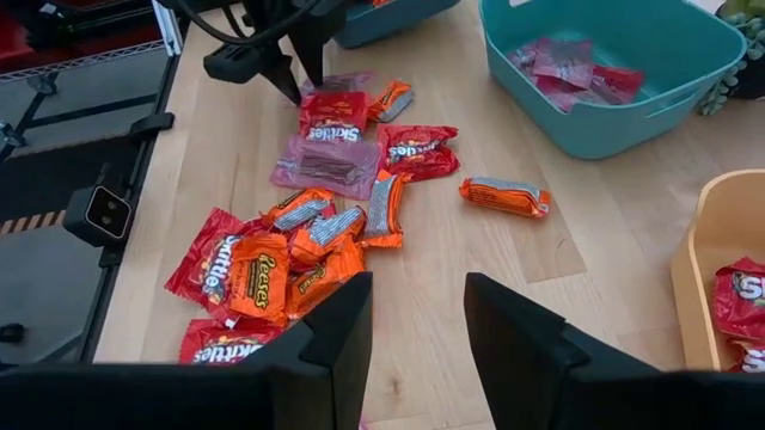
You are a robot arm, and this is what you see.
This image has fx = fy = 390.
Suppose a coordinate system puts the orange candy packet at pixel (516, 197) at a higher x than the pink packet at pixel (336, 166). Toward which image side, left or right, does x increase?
right
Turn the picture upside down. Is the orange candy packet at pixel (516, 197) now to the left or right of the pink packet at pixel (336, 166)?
left
